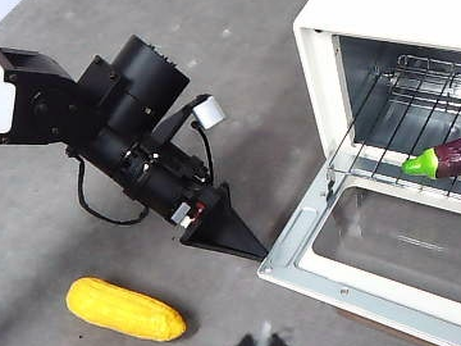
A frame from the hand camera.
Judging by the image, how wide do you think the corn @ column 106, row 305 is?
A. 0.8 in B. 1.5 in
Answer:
B
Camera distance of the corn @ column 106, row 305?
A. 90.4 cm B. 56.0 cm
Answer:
B
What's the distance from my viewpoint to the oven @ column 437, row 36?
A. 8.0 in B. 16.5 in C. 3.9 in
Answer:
B
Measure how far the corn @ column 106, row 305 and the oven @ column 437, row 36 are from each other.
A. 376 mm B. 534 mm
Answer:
A
